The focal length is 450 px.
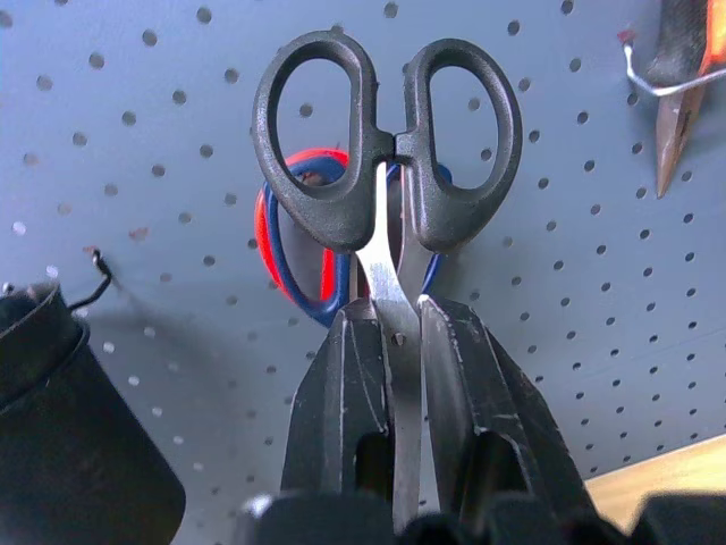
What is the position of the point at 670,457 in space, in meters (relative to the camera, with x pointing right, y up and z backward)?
(0.218, -0.129, -0.312)

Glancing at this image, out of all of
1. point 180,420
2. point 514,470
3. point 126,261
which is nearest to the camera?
point 514,470

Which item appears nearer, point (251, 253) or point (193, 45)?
point (193, 45)

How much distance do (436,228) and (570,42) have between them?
0.151m

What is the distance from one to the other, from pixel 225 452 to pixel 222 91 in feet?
0.679

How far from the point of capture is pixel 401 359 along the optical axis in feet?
0.342

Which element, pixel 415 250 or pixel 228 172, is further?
pixel 228 172

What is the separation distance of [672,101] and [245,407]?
26.4 cm

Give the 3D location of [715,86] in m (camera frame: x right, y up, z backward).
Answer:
(0.164, 0.087, -0.205)

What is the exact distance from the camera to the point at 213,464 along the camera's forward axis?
277mm

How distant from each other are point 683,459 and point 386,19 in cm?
34.5

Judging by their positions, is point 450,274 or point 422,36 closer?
point 422,36

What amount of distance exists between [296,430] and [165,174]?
168 mm

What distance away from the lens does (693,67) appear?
0.587 feet

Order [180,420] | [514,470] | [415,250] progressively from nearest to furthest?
1. [514,470]
2. [415,250]
3. [180,420]

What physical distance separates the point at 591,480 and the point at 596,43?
282 millimetres

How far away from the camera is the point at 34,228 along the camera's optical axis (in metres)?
0.205

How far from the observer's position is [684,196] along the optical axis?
23.0cm

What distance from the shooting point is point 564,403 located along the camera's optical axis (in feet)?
0.936

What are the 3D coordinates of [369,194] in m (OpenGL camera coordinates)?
(0.001, 0.018, -0.099)

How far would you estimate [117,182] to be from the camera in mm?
199

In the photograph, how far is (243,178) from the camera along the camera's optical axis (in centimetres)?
20.3

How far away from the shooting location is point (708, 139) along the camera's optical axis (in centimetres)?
21.6
